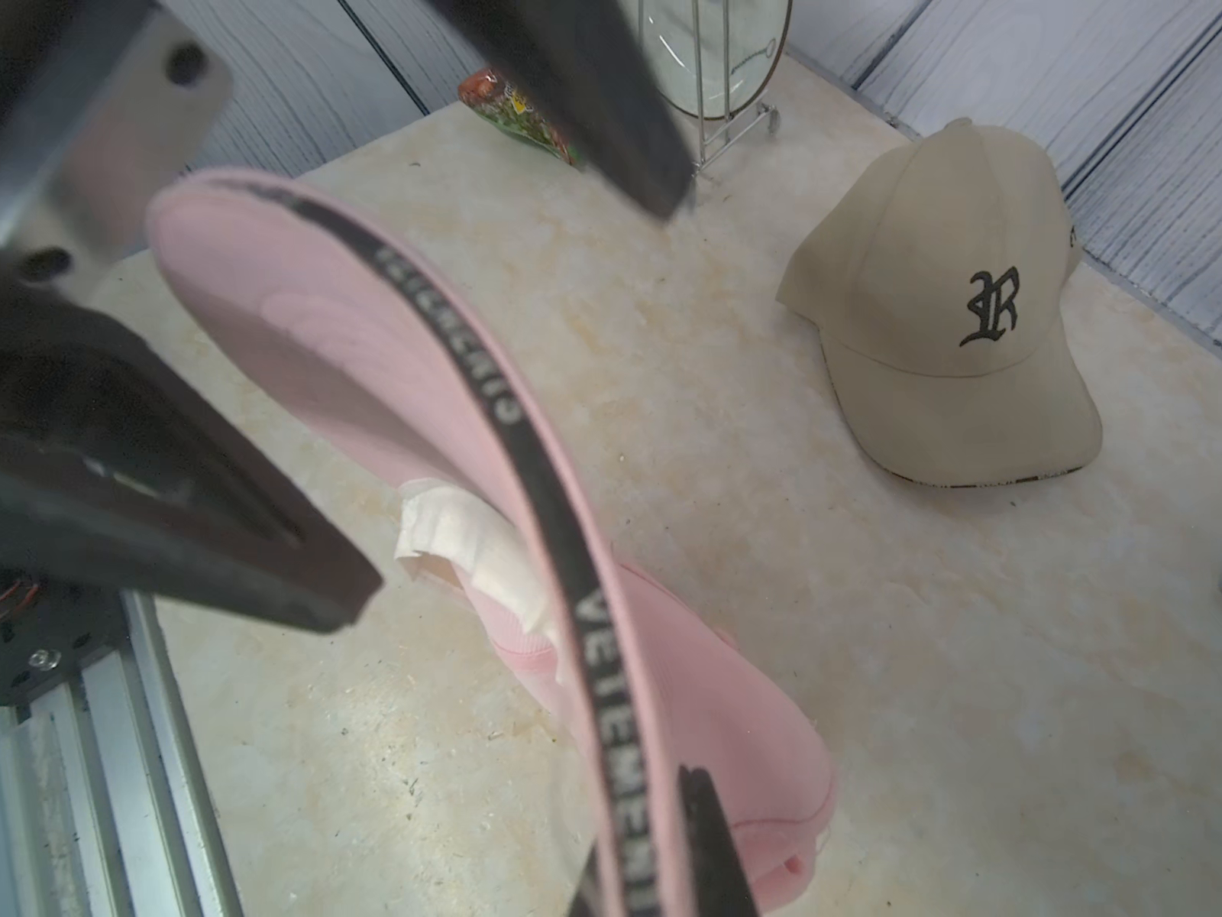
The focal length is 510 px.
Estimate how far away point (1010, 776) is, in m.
0.273
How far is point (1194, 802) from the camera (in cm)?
26.3
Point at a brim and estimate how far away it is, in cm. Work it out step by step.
Pixel: (1011, 425)
Endpoints: (843, 413), (1089, 395)
Apparent span = √((1089 − 843)² + (413 − 395)²) = 247 px
Real span ≈ 16.3 cm
Depth = focal length × real span ÷ apparent span = 510 × 16.3 ÷ 247 = 33.7 cm
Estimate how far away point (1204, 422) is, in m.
0.344
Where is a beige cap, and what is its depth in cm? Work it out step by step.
Pixel: (929, 272)
Endpoints: (880, 157), (1029, 478)
Apparent span = √((1029 − 880)² + (478 − 157)²) = 354 px
Real span ≈ 21.1 cm
Depth = focal length × real span ÷ apparent span = 510 × 21.1 ÷ 354 = 30.4 cm
